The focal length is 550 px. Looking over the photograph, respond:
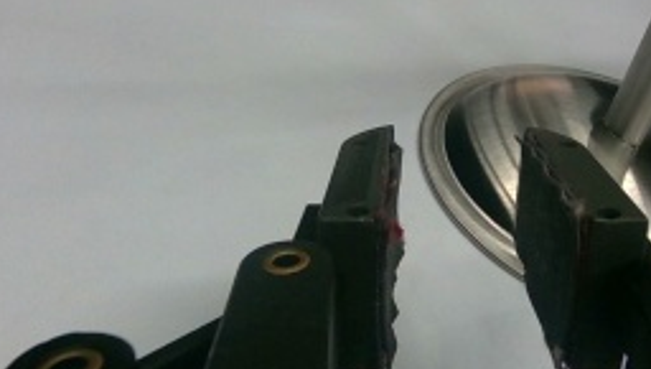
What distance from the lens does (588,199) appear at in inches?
2.90

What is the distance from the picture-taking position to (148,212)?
0.572 ft

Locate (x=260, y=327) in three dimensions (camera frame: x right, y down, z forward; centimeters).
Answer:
(-0.7, 1.6, 6.3)

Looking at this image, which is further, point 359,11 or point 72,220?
point 359,11

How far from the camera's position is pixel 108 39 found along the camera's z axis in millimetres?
245

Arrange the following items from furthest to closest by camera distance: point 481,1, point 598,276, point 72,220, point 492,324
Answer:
point 481,1
point 72,220
point 492,324
point 598,276

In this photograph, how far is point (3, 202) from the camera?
0.571 feet

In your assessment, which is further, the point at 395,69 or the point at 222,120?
the point at 395,69

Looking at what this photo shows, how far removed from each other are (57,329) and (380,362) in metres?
0.095

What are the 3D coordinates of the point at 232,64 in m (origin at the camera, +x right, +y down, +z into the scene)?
(-0.038, -0.050, 0.238)

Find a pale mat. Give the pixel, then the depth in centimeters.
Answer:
(120, 108), 21.1 centimeters

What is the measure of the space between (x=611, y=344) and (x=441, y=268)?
8.8 centimetres

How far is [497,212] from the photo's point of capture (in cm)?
17.5

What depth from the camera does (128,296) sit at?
0.152 m

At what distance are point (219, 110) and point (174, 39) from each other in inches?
2.23

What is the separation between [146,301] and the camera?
5.95 inches

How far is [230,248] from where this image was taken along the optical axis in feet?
0.543

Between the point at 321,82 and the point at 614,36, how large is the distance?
7.15 inches
